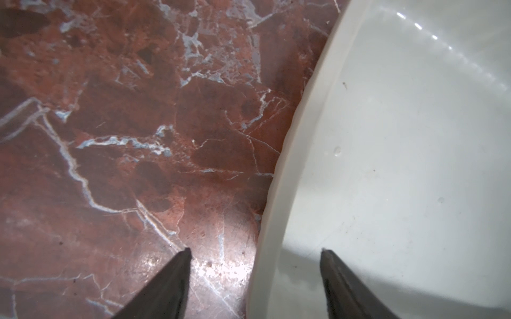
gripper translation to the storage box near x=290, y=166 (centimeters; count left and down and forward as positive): -1, -5, 0
